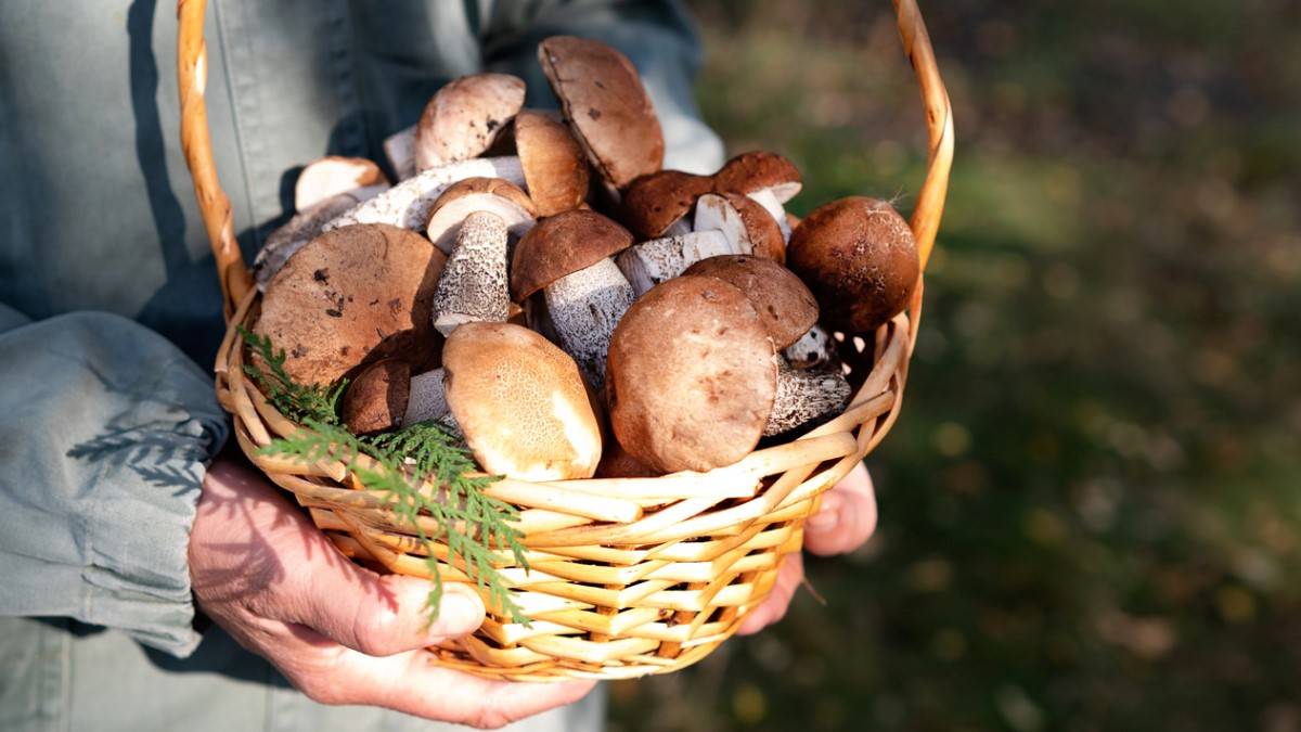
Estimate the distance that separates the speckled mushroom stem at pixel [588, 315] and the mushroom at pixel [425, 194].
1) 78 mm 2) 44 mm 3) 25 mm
1
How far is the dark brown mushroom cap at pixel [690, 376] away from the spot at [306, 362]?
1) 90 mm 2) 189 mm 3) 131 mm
3
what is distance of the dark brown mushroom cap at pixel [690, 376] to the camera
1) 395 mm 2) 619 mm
1
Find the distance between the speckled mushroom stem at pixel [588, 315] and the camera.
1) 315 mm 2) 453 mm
2
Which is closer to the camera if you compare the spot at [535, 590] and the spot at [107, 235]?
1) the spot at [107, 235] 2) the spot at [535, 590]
2
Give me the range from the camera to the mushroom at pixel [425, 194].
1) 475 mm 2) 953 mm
1
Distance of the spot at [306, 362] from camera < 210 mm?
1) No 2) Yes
1
